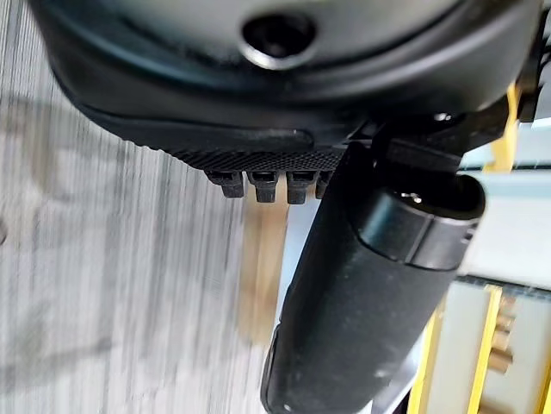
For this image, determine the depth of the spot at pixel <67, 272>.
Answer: 0.526 m.
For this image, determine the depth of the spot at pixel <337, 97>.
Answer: 0.051 m.
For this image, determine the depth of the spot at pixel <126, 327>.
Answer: 0.621 m.
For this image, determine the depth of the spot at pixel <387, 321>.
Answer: 0.062 m.
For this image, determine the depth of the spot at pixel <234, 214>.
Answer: 0.808 m.
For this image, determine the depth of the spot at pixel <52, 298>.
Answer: 0.513 m.
